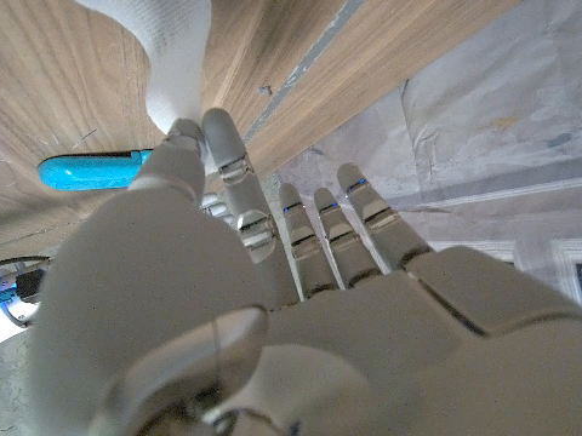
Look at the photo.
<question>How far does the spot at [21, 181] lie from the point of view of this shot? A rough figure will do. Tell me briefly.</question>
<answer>The distance between the lens and the spot at [21, 181] is 11 inches.</answer>
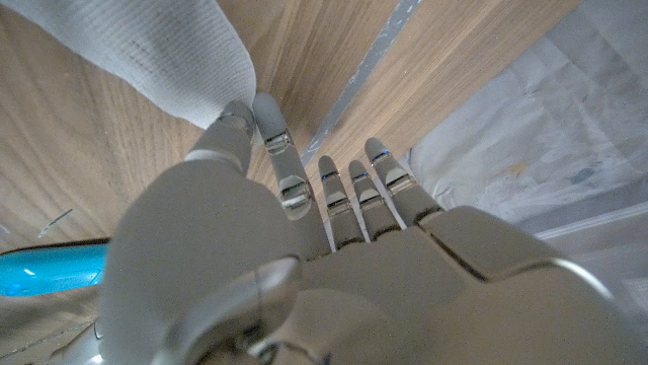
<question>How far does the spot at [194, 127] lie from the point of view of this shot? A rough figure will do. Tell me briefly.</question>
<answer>The distance between the lens and the spot at [194, 127] is 6 inches.</answer>
